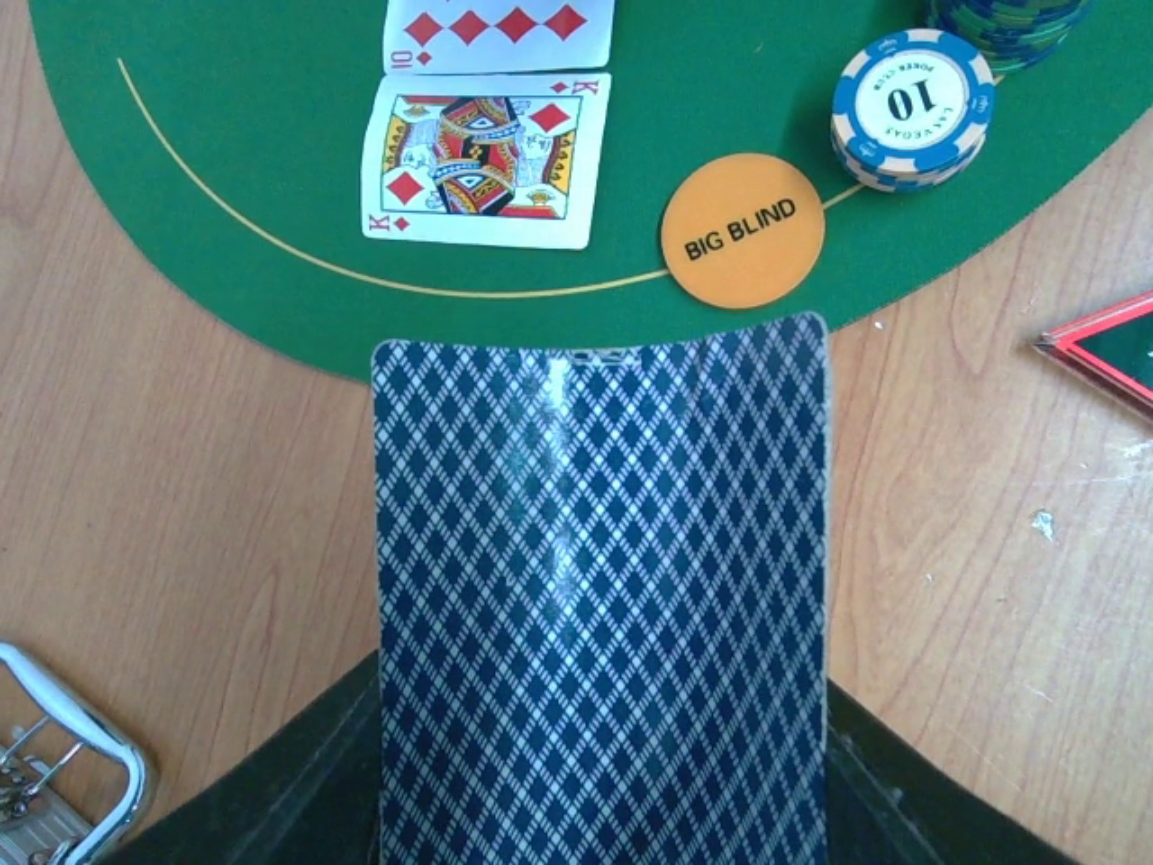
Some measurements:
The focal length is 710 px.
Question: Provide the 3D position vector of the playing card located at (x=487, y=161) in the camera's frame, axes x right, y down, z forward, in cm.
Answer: (-2.8, -9.3, 23.9)

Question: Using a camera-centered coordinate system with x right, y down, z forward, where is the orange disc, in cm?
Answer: (5.3, -6.3, 21.5)

